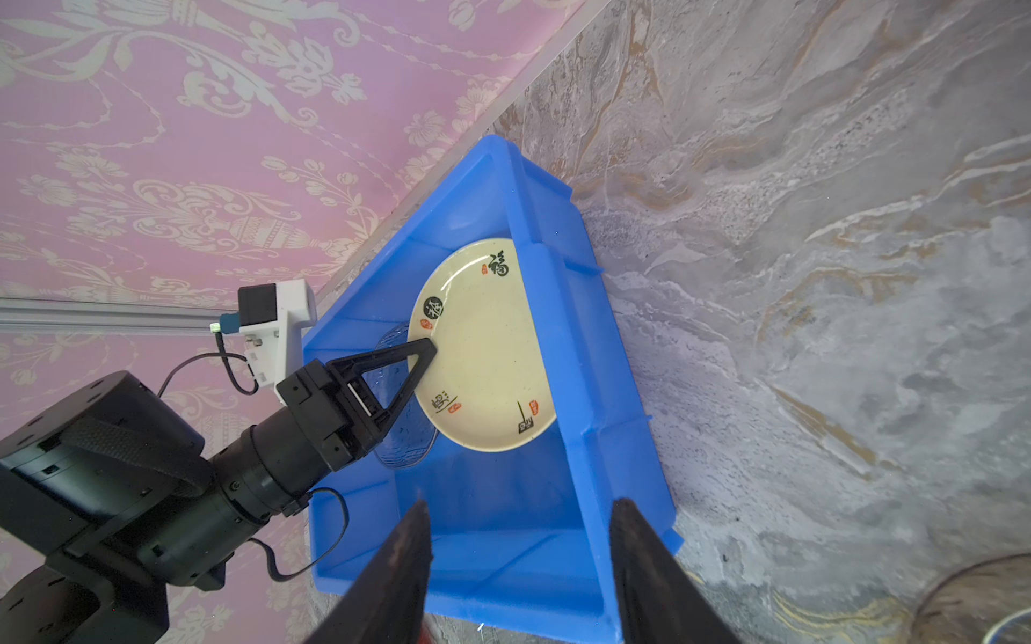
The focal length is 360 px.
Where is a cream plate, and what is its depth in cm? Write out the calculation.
Location: (481, 392)
Edges: (449, 257), (497, 451)
Span in the image = √((497 − 449)² + (451 − 257)²) = 200 px
Real span ≈ 14.8 cm
Distance = focal length × real span / span in the image = 360 × 14.8 / 200 = 26.6 cm
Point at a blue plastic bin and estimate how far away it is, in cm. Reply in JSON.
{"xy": [521, 506], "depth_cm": 30.1}
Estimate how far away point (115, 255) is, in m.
0.494
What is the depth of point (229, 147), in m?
0.373
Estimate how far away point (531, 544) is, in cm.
25.8
